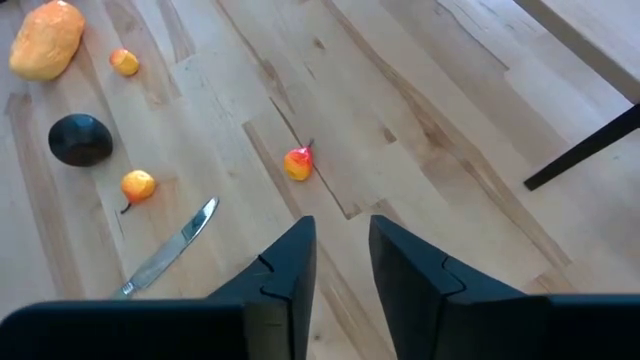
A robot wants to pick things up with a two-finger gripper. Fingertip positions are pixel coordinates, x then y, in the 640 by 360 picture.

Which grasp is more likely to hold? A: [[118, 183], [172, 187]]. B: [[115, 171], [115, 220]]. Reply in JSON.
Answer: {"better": "A", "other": "misses"}

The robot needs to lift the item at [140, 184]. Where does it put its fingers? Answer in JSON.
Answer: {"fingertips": [[129, 213], [156, 167]]}

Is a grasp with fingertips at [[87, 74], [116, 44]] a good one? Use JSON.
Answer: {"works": false, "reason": "misses"}

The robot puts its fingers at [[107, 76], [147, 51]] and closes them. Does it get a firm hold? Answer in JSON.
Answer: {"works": true}

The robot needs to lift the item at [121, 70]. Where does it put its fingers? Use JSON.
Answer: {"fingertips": [[113, 78], [142, 53]]}

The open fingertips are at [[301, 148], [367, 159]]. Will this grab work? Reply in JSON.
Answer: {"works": false, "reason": "finger_hits_object"}

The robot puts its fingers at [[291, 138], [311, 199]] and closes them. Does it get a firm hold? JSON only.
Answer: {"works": true}

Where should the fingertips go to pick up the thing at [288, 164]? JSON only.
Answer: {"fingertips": [[279, 178], [325, 155]]}

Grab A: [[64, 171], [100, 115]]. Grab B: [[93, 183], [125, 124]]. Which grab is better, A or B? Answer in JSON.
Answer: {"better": "A", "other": "slips"}

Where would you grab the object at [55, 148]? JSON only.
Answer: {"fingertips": [[66, 174], [109, 116]]}

